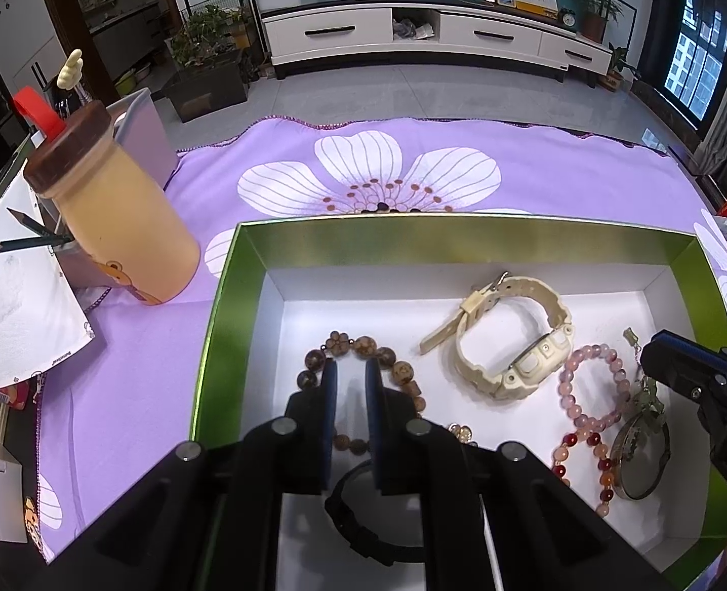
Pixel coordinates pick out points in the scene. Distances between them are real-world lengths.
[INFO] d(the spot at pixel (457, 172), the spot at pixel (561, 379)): 0.177 metres
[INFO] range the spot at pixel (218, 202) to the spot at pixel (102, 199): 0.121 metres
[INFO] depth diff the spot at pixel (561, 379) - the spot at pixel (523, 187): -0.076 metres
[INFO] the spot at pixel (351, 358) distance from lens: 0.167 metres
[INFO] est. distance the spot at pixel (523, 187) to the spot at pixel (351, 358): 0.199 metres
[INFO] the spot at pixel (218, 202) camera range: 0.235 metres
